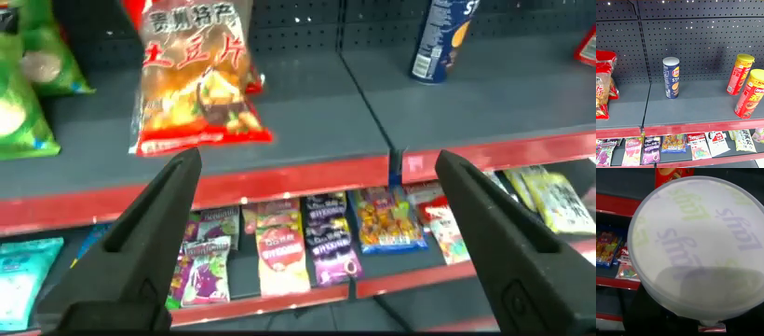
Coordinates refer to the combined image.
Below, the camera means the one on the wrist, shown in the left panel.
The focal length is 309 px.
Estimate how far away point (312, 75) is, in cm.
52.9
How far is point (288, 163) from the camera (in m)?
0.382
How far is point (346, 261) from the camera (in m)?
0.704
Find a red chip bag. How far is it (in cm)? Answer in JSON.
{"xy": [194, 79], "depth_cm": 38.2}
